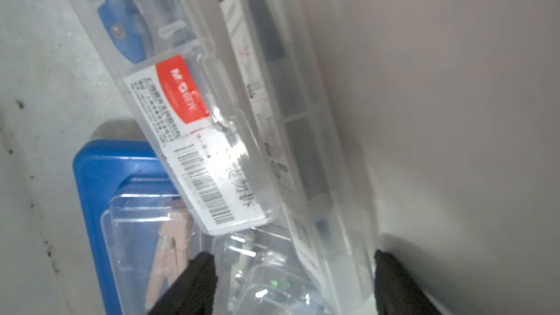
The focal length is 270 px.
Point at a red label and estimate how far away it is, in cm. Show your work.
Location: (180, 89)
Endpoints: (166, 98), (195, 84)
Size in the image = √((195 − 166)² + (98 − 84)²) = 32 px
Real size ≈ 1.0 cm
Distance = focal length × real size / size in the image = 270 × 1.0 / 32 = 8.4 cm
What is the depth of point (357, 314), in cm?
10.0
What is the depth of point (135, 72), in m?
0.085
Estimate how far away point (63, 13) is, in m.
0.094
